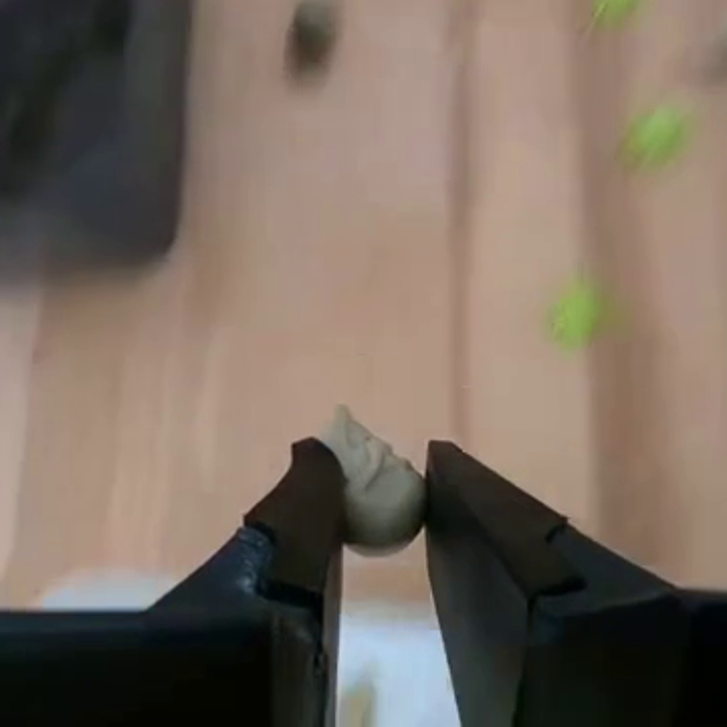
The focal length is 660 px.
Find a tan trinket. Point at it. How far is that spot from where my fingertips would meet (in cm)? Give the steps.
Where the fingertips would meet: pixel (366, 483), depth ≈ 11.0 cm
Tan trinket: pixel (380, 507), depth ≈ 9.5 cm
Ahead = object depth − fingertip depth = 9.5 − 11.0 = -1.5 cm
Right of the fingertips ≈ 0.1 cm
Down from the fingertips ≈ 0.1 cm
Distance = √(ahead² + right² + down²) = √((-1.5)² + 0.1² + 0.1²) = 1.5 cm
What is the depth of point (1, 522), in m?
0.29
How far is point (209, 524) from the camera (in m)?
0.26
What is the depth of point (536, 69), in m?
0.27
